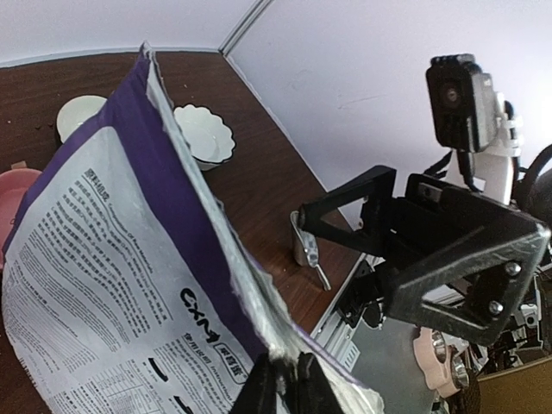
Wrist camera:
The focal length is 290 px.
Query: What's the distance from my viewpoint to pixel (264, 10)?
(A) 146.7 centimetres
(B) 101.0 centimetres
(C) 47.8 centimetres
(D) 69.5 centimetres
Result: D
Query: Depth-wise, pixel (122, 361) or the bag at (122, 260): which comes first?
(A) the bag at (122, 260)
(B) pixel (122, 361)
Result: A
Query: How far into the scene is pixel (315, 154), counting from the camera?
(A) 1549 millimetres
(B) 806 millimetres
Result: B
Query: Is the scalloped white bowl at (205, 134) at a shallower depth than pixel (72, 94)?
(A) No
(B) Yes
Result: A
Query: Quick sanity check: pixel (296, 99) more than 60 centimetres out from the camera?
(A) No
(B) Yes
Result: B
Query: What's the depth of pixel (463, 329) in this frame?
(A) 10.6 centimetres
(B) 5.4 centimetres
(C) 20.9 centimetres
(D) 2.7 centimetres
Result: A
